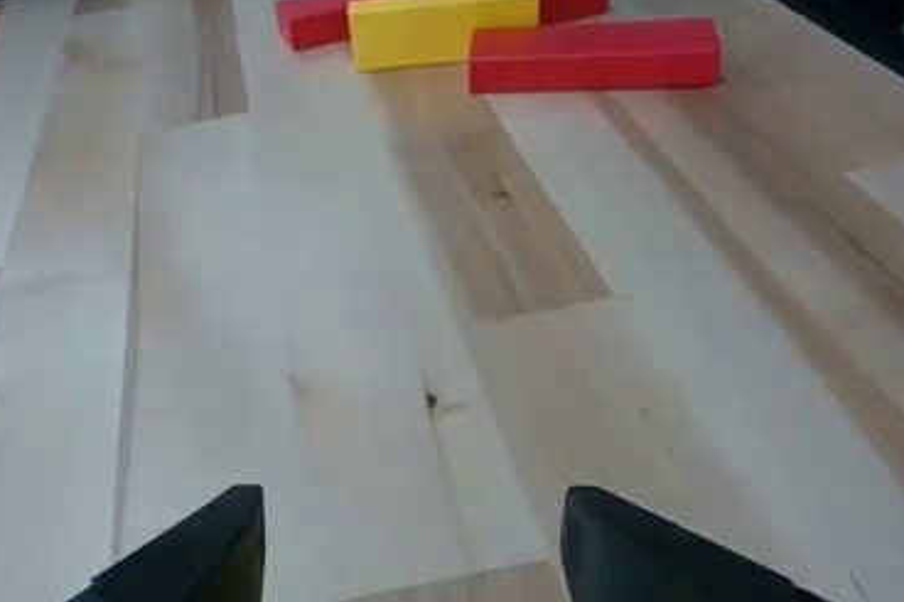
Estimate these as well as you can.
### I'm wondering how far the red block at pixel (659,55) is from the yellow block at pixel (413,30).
9.6 centimeters.

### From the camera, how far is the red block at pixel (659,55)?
28.4 centimeters.

